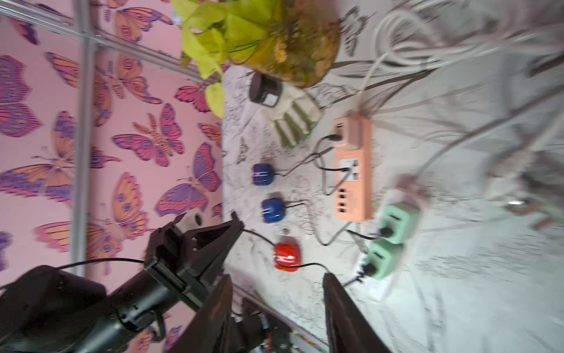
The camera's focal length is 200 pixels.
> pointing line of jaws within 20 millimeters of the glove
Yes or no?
no
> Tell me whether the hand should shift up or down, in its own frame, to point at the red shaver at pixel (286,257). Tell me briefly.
The gripper should go down.
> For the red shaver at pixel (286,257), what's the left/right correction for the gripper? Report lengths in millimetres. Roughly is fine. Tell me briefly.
It's 19 millimeters to the right.
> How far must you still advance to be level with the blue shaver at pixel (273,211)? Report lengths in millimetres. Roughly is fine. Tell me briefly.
Still 318 millimeters.
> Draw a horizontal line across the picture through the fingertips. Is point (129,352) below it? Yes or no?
Yes.
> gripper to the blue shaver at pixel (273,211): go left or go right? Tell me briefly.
Left.
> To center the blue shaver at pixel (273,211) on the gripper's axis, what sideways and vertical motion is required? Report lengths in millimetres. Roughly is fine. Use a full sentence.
Move the gripper 12 millimeters to the left and 196 millimeters down.
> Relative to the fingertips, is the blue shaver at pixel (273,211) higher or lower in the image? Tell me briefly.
The blue shaver at pixel (273,211) is higher in the image.
